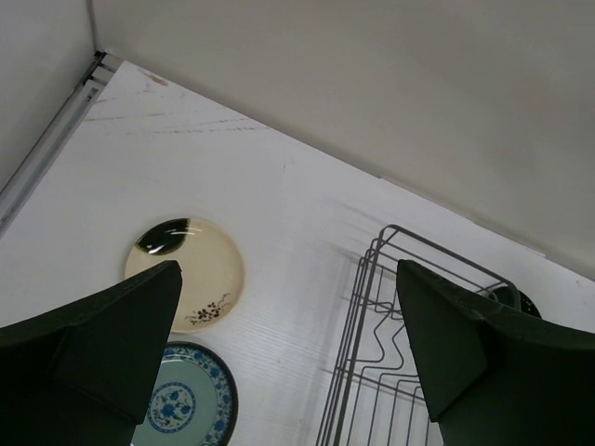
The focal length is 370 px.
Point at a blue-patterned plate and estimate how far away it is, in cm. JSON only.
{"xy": [192, 406], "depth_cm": 42.9}
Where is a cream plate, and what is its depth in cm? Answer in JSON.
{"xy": [207, 255], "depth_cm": 49.8}
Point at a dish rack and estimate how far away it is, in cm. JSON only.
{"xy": [375, 406], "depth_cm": 51.6}
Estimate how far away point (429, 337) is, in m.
0.109
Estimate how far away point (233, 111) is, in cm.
60.3
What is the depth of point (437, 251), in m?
0.660
